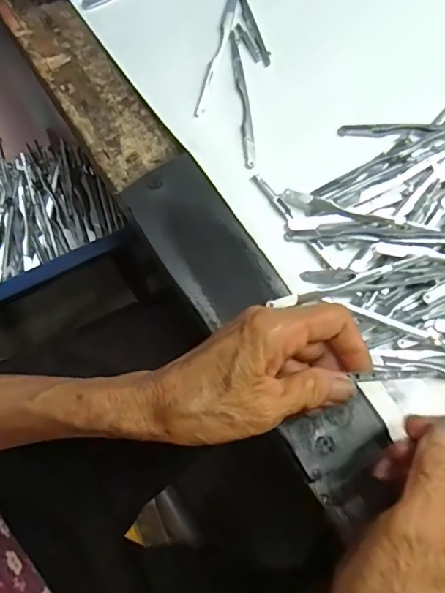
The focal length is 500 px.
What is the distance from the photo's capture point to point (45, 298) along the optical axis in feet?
1.401

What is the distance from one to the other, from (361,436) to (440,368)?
0.221 ft

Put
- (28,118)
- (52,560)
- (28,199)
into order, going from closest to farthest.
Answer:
(52,560) → (28,199) → (28,118)

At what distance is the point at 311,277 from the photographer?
0.316 metres

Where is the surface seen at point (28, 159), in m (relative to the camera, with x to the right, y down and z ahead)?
(-0.174, -0.123, 0.457)

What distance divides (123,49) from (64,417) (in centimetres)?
25.6

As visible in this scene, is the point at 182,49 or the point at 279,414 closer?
the point at 279,414

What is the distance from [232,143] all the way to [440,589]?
0.275 m

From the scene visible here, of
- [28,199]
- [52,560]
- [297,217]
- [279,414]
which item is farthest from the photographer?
[28,199]

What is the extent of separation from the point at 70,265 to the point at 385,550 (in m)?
0.324

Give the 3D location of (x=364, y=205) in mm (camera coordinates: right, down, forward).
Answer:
(94, -60, 332)

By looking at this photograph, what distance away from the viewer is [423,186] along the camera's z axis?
1.088 ft

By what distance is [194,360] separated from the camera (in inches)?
9.39

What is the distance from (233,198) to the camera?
0.324 meters

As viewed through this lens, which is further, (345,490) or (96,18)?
(96,18)

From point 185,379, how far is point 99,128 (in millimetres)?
197

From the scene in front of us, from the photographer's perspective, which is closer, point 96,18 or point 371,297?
point 371,297

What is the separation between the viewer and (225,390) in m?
0.229

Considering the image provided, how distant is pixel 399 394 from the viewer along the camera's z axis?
1.033ft

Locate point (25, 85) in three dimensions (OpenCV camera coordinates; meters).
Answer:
(-0.208, -0.222, 0.538)

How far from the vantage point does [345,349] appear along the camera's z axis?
0.829ft

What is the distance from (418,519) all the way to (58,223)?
15.19 inches

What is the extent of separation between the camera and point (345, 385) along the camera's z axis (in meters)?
0.252
